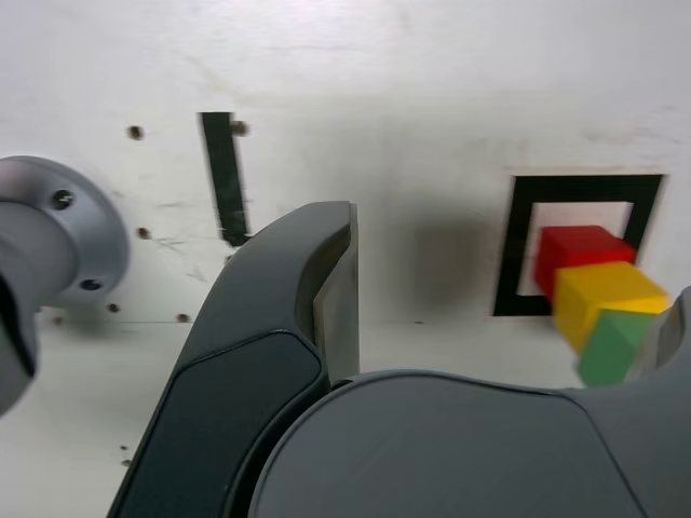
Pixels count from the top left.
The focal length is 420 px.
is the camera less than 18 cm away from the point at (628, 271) No.
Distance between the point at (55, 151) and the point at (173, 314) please My estimate is 13.3 cm.
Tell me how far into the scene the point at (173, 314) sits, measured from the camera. 31.7 cm or so.
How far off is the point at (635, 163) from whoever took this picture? Maybe 26.3 cm.
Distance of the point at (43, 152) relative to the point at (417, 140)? Close to 23.4 cm.
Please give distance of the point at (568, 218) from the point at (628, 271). ~6.0 cm
